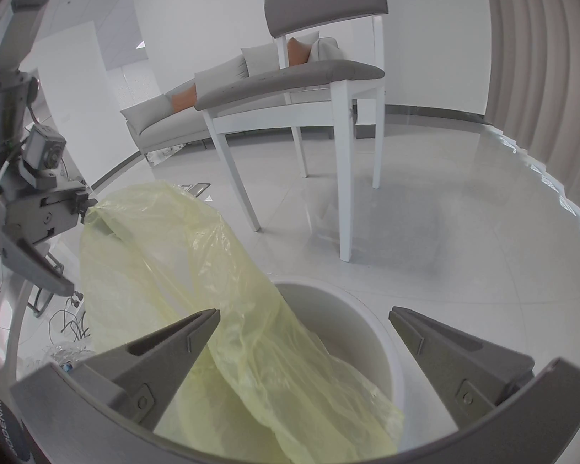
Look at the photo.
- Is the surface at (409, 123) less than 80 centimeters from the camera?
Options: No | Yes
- No
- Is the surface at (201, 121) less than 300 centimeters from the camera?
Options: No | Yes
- Yes
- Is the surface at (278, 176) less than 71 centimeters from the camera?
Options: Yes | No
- No
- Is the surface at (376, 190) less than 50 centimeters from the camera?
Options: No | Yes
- No
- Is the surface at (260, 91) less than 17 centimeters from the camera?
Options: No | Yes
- No
